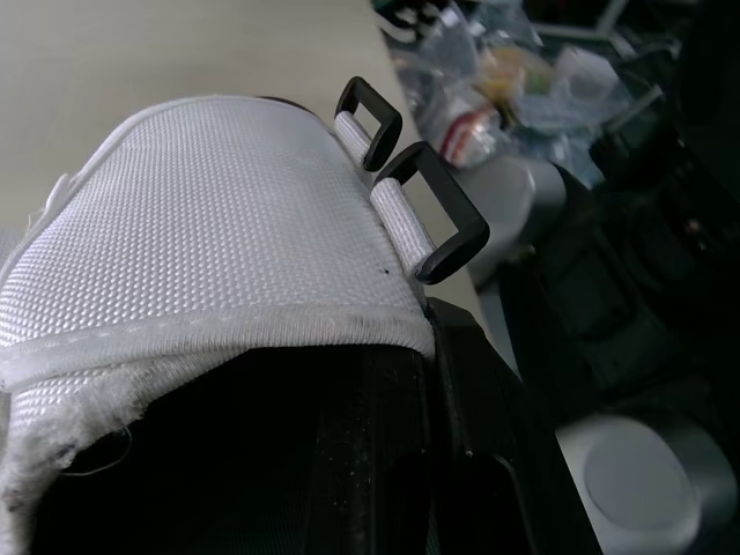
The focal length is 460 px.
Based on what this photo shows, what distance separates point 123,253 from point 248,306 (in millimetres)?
28

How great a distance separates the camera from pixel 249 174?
0.095m

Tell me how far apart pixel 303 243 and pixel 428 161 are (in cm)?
4.4

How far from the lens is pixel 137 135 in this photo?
0.358 feet

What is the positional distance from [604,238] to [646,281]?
0.154 feet

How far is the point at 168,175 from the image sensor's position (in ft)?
0.312

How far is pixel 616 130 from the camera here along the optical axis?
51.7cm

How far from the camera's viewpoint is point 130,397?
6.0cm

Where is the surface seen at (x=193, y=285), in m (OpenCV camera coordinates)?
(-0.027, 0.001, 0.068)

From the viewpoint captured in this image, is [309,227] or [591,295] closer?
[309,227]

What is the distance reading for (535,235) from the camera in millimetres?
383

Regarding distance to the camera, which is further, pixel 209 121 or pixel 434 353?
pixel 209 121

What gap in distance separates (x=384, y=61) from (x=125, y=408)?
0.216 m

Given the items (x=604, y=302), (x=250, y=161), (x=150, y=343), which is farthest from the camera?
(x=604, y=302)

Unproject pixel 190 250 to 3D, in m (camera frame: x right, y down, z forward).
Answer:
(-0.030, -0.005, 0.075)

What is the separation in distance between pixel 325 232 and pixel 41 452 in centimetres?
5.2

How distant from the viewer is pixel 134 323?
0.063 metres

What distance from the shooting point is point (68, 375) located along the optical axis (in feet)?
0.198

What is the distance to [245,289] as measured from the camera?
0.067m

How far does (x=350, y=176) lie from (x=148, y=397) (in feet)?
0.227

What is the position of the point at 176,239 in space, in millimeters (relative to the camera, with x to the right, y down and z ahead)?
(-33, -7, 77)

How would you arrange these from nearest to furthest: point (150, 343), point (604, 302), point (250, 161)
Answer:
point (150, 343)
point (250, 161)
point (604, 302)

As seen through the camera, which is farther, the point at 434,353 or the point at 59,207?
the point at 59,207
